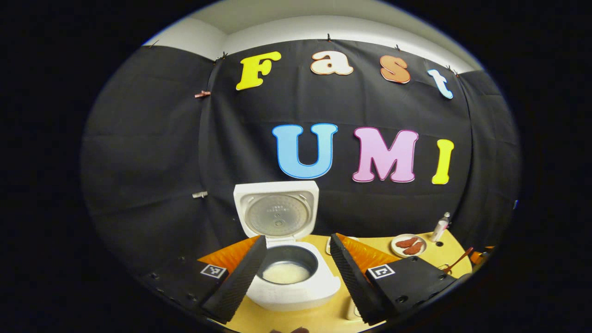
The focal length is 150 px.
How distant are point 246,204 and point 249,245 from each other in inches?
12.00

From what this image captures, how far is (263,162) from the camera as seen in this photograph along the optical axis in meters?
0.815

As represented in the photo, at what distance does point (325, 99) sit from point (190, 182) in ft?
3.117

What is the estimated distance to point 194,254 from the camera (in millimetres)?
657

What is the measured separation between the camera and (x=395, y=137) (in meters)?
0.613

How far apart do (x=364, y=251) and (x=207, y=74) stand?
4.186 feet

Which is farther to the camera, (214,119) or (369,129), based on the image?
(214,119)

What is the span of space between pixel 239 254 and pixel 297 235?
432mm

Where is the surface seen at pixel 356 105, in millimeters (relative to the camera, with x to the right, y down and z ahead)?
(301, -370, 641)

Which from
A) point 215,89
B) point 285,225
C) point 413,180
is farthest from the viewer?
point 215,89

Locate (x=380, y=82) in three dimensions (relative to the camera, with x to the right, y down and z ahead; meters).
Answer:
(0.454, -0.543, 0.571)

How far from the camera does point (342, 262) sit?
0.096 meters

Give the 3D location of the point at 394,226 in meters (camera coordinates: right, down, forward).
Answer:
(0.580, 0.382, 0.681)

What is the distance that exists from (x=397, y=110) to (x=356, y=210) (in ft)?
2.135

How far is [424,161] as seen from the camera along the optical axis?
1.914 feet

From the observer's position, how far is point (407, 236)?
550 mm

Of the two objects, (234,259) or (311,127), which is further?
(311,127)

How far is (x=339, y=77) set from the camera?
0.631 meters

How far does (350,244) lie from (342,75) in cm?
86.1

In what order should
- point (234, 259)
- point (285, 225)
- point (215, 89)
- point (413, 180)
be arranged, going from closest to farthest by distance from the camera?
point (234, 259) → point (285, 225) → point (413, 180) → point (215, 89)

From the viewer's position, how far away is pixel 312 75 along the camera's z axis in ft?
2.171

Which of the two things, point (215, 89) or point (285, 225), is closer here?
point (285, 225)

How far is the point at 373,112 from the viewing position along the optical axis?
2.044 feet
